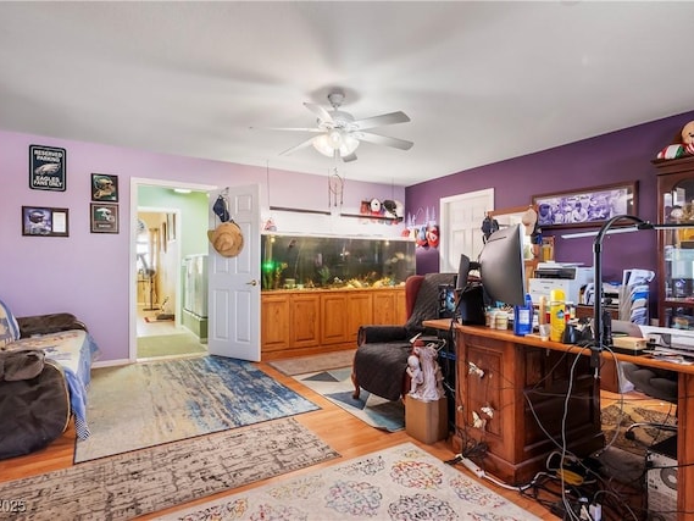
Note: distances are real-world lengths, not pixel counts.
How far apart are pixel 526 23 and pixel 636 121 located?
7.01 ft

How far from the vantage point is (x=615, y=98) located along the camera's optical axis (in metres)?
2.92

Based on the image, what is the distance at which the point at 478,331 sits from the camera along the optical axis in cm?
207

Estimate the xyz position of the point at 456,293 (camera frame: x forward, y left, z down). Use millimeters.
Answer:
(2280, -661, 198)

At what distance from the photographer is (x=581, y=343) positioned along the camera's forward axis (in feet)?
5.23

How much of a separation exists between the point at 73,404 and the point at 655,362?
123 inches

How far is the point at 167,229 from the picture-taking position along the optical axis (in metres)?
7.60

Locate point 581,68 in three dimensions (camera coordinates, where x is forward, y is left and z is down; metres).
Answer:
(2.49, -1.54, -1.26)

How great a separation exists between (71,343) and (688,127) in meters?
5.36

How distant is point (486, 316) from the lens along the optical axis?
7.27 ft

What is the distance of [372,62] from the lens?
242 cm

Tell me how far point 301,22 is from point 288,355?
3.63 meters

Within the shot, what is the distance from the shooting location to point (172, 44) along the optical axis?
2227mm

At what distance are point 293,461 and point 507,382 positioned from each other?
4.23 feet

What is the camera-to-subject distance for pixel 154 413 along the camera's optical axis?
289cm

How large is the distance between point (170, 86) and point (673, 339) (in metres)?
3.29

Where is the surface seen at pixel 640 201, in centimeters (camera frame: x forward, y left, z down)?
(349, -271, -54)

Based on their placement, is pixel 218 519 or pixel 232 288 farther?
pixel 232 288

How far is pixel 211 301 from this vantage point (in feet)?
15.7

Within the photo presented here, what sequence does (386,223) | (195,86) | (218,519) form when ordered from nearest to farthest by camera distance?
(218,519)
(195,86)
(386,223)

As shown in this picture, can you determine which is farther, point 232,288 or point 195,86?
point 232,288

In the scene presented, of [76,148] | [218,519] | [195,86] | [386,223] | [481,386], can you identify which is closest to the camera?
[218,519]

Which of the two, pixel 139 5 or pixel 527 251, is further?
pixel 527 251
